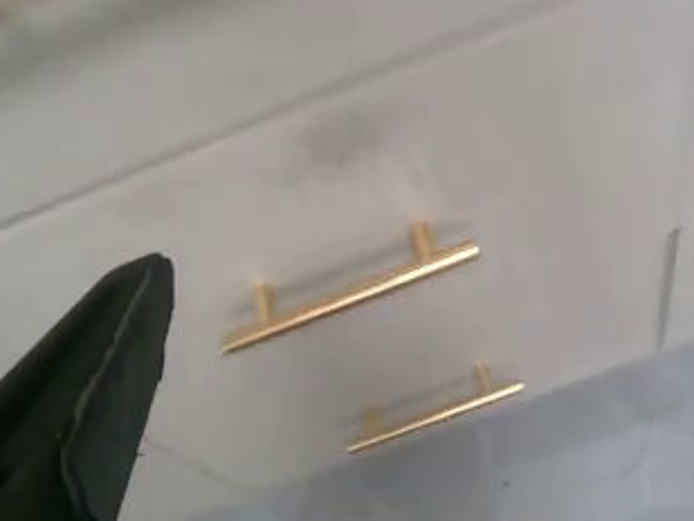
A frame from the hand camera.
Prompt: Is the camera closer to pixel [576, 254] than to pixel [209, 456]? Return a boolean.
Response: True

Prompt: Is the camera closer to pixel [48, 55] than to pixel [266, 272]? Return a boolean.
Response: True

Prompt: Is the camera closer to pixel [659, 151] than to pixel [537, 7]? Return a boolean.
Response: False

